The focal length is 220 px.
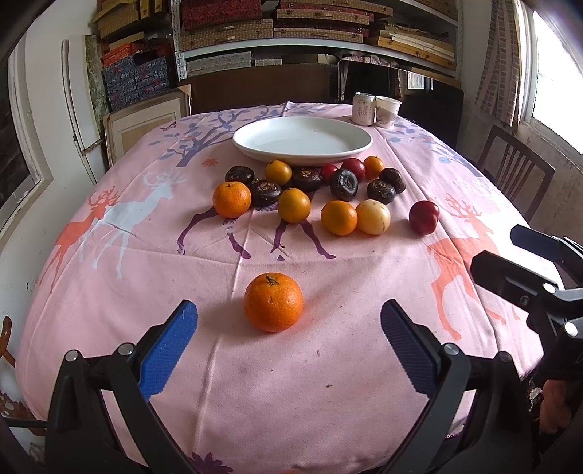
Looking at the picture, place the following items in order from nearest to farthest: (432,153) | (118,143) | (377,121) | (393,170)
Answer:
1. (393,170)
2. (432,153)
3. (377,121)
4. (118,143)

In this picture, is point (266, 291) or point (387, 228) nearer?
point (266, 291)

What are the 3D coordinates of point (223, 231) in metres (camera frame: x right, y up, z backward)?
(-0.075, 0.010, -0.253)

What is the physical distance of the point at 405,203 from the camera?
0.285 metres

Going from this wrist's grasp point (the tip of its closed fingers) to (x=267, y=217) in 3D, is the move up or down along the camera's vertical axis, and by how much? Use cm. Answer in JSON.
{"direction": "up", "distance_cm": 6.2}

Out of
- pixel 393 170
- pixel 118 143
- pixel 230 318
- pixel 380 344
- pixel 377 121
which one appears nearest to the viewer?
pixel 380 344

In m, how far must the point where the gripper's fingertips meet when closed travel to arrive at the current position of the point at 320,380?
0.067

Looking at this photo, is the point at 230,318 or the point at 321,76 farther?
the point at 321,76

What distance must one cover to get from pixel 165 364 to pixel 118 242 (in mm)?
247

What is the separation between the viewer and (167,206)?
28.8 centimetres

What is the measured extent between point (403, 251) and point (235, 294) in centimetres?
17.8

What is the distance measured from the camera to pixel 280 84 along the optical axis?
1.069 m

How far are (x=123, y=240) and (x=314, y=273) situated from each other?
0.245m

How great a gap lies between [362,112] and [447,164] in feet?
0.886

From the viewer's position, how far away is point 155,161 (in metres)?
0.404

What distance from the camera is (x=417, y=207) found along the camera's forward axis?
23.3cm

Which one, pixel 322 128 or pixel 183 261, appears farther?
pixel 322 128

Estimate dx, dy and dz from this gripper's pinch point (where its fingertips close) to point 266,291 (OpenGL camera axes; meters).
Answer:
(-0.015, -0.001, -0.022)

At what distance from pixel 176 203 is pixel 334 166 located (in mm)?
235

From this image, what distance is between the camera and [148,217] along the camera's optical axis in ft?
0.890

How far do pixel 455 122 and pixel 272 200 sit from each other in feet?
5.446

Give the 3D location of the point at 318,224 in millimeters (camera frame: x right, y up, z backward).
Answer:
(35, 17, -256)

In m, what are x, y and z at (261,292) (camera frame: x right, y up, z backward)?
(-0.019, -0.037, -0.154)

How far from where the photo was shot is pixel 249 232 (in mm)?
249

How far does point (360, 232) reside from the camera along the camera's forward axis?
0.802 feet

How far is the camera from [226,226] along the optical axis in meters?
0.259

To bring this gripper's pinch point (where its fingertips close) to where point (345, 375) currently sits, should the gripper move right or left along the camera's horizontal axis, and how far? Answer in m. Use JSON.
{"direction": "right", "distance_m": 0.041}
